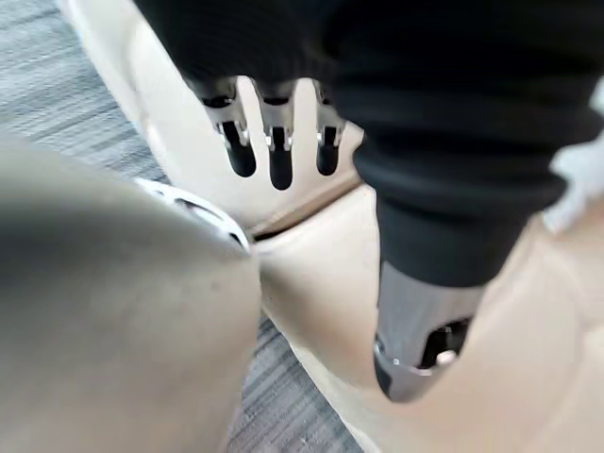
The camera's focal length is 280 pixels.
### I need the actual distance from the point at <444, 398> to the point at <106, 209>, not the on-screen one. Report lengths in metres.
0.342

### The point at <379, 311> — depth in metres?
0.083

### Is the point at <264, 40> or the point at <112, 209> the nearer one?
point at <264, 40>

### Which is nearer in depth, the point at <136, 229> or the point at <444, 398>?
point at <136, 229>

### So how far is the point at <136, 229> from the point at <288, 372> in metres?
0.604

